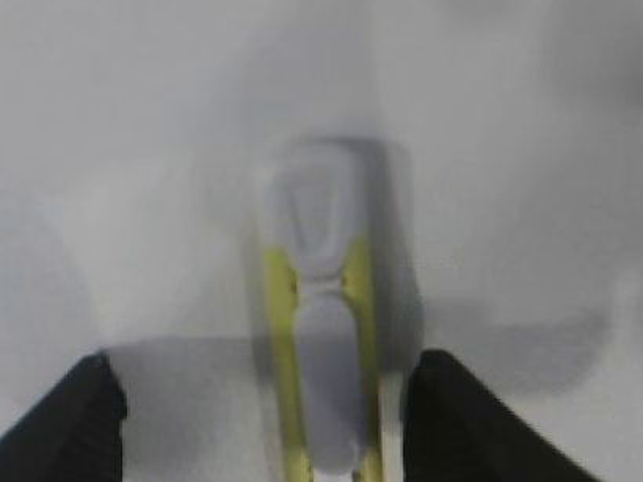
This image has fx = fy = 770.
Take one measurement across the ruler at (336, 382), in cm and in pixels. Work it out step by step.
Actual span ≈ 1.5 cm
Edges: (276, 387), (378, 379)
Span in the image = sqrt((378 - 276)^2 + (387 - 379)^2) = 102 px
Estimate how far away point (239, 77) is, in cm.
10.7
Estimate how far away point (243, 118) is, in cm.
10.8
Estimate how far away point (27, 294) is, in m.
0.114
